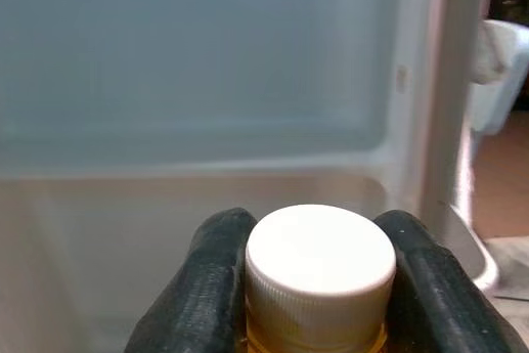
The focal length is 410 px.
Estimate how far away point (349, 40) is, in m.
0.29
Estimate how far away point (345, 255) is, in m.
0.07
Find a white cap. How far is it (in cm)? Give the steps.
Pixel: (320, 262)
Opposite edges: (251, 284), (390, 284)
Apparent size = 390 - 251 = 139 px
Physical size ≈ 2.4 cm
Depth = focal length · physical size / apparent size = 410 · 2.4 / 139 = 7.1 cm
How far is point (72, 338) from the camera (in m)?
0.46
